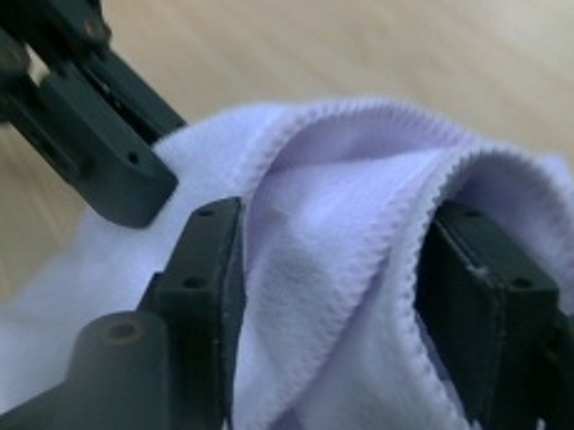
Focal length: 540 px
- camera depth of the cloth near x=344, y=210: 10.9 centimeters
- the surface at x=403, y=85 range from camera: 23.5 centimeters
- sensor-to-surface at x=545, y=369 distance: 7.2 centimeters
